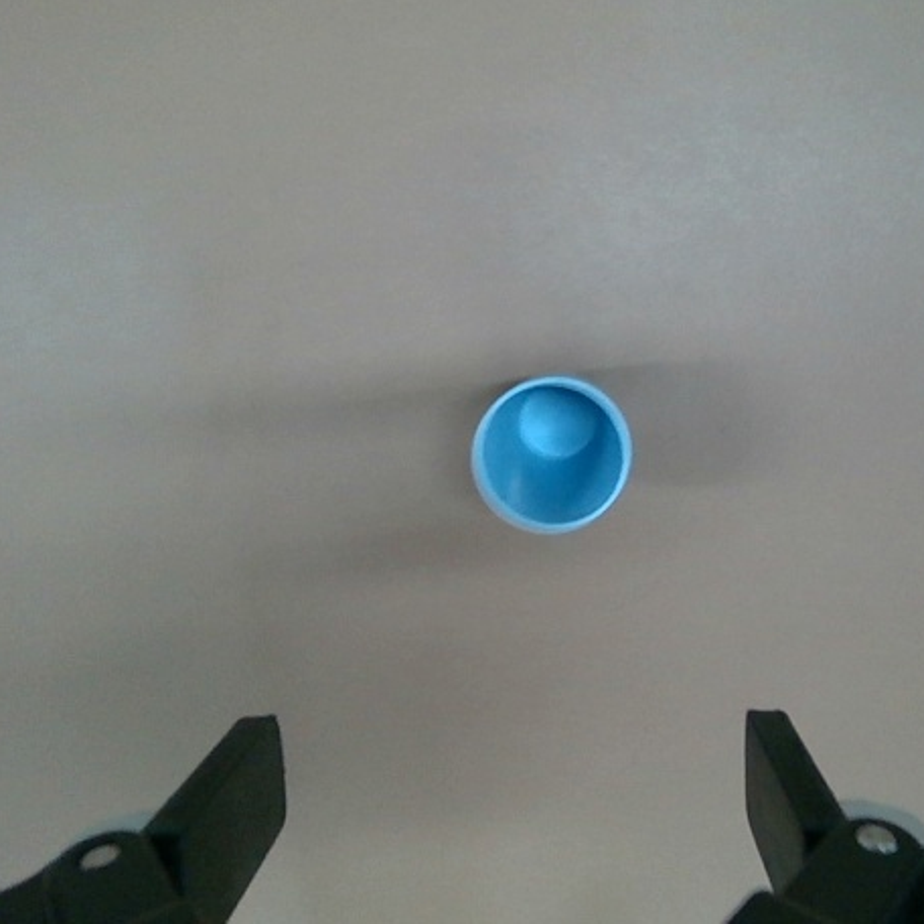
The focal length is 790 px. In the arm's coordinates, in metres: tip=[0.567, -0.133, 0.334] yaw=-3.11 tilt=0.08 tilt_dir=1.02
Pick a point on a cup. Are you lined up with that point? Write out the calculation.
Cup: pixel (552, 456)
Where the gripper would land: (566, 439)
Error right in the picture ≈ -0.009 m
Error up in the picture ≈ -0.011 m
Picture right, in the arm's axes = (cos(yaw), sin(yaw)) = (cos(-3.11), sin(-3.11)) = (-1.000, -0.032)
Picture up, in the arm's axes = (-sin(yaw), cos(yaw)) = (0.032, -1.000)
Move = error right × picture right + error up × picture up = -0.009 × (-1.000, -0.032) + (-0.011) × (0.032, -1.000) = (0.009, 0.011) m
New position = tip + move = (0.567, -0.133) + (0.009, 0.011) = (0.576, -0.122) m
Length of the move = √(0.009² + 0.011²) = 0.014 m
Lined up (within 0.02 m)? 0.014 < 0.02, so yes
